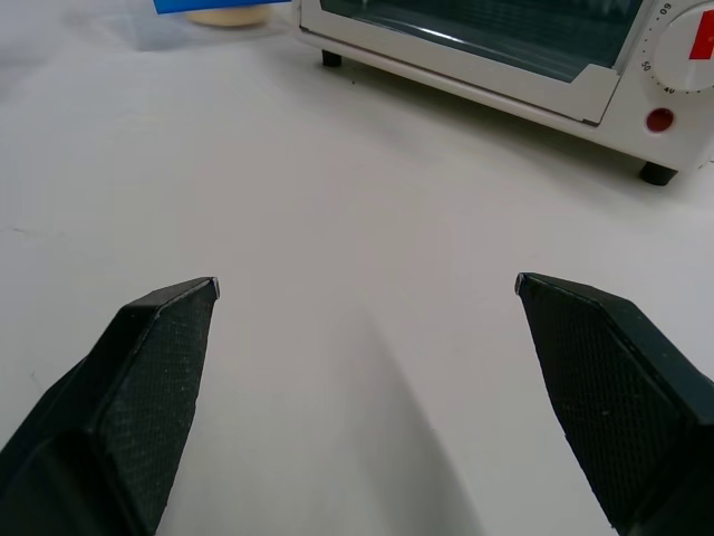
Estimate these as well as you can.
From the lens, the surface at (277,439) is about 5.1 inches away.
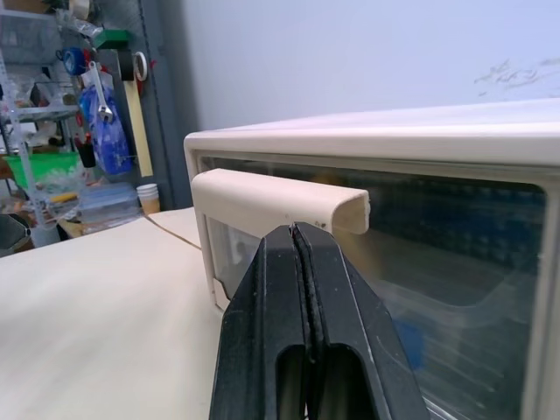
From the lens, the surface at (157,57) is about 39.3 inches away.
